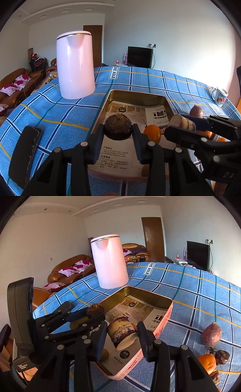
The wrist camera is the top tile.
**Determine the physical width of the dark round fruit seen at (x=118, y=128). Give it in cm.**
3.5 cm wide.

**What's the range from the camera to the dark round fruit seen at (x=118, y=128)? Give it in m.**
Close to 0.106 m.

